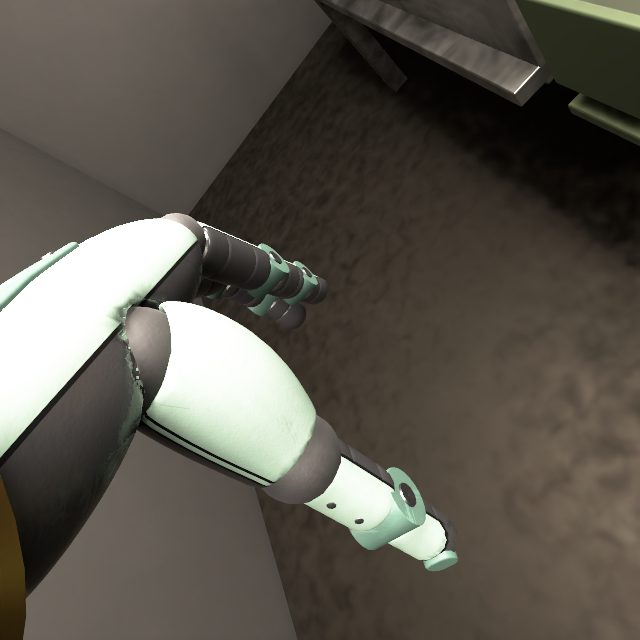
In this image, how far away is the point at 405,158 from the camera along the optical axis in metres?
1.580

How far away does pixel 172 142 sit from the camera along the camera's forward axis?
238.5 centimetres

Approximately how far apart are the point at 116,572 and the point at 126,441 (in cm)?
119.0

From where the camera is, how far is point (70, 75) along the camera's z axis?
6.725ft

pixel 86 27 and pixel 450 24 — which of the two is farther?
pixel 86 27

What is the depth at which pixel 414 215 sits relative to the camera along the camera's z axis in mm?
1462

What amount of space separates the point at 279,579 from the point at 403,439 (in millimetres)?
560

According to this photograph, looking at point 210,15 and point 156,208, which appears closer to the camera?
point 210,15

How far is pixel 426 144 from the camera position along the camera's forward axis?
1.533m

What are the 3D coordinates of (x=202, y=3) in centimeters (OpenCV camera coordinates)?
(-51.8, -139.5, 204.7)

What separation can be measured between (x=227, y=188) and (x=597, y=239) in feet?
6.082

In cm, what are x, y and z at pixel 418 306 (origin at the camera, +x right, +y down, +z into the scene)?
(28.2, -3.9, 133.1)

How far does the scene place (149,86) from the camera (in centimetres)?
218.5

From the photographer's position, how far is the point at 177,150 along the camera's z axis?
2.420 meters

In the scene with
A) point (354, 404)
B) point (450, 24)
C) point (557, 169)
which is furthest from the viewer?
point (354, 404)

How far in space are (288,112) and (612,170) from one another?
1.594 meters

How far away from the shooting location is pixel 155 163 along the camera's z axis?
7.953ft

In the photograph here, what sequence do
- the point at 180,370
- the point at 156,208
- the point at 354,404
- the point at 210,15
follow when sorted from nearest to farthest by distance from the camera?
the point at 180,370, the point at 354,404, the point at 210,15, the point at 156,208

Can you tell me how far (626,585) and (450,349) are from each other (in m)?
0.590

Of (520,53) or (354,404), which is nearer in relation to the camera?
(520,53)

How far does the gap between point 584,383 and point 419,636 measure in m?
0.658

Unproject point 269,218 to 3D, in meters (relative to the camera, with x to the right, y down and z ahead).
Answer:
(-0.223, -0.449, 2.052)

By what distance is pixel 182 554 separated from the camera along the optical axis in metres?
1.180
